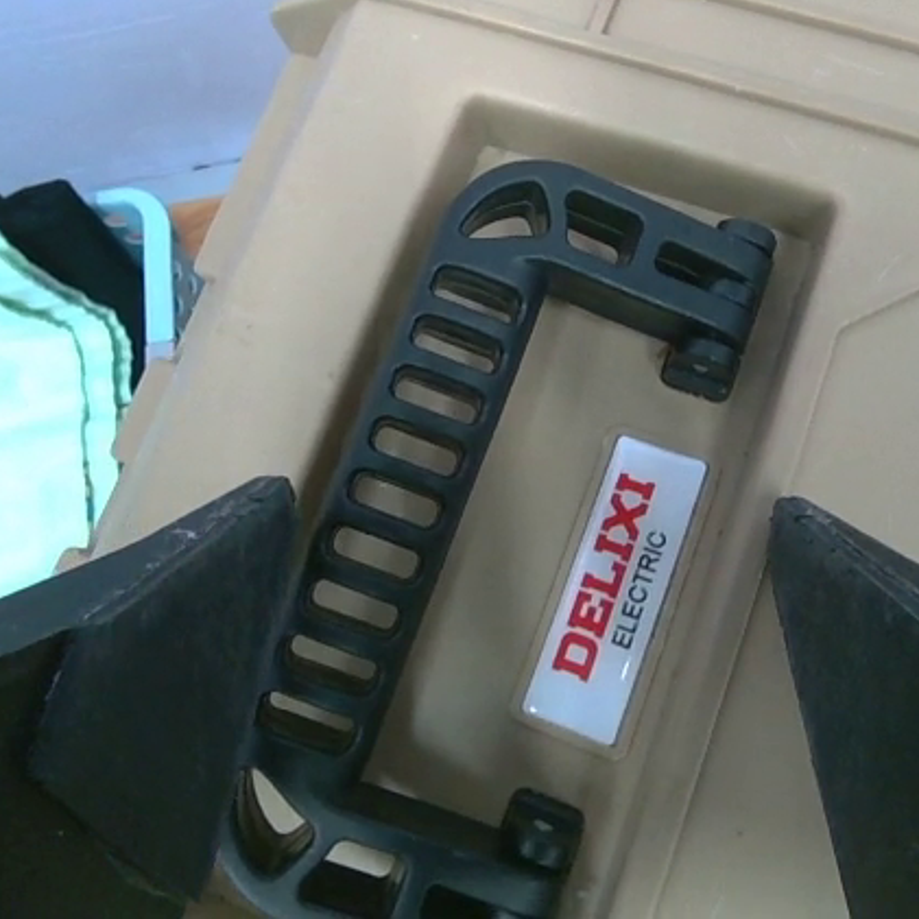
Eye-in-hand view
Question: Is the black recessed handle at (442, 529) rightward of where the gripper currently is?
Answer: No.

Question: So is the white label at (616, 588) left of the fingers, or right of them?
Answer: Right.

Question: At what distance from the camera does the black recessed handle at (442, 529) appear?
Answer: 15.2 cm.

